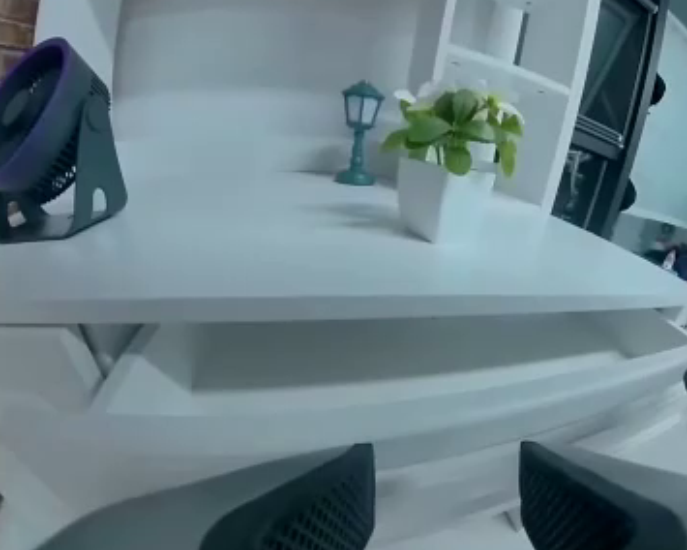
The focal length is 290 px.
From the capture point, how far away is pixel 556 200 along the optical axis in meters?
1.217

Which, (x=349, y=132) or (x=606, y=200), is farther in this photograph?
(x=606, y=200)

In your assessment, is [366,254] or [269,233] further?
[269,233]

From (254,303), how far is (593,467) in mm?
160

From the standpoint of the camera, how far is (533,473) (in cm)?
6.6

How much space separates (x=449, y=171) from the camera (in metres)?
0.205

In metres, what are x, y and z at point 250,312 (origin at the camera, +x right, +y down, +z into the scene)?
(-0.050, 0.019, 0.161)

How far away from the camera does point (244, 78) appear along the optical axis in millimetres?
660

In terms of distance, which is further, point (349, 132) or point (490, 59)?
point (349, 132)

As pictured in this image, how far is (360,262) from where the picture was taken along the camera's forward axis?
20.5 centimetres

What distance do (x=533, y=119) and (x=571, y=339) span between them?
19.32 inches

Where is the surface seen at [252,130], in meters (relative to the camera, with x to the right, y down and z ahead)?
(-0.230, -0.341, 0.703)

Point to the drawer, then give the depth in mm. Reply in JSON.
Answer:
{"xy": [403, 380], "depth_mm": 273}

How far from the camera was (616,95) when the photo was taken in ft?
3.014

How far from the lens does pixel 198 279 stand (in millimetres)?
177

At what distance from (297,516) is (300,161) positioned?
719mm

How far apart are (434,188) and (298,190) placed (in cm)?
27.6

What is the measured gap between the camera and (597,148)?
0.970 meters
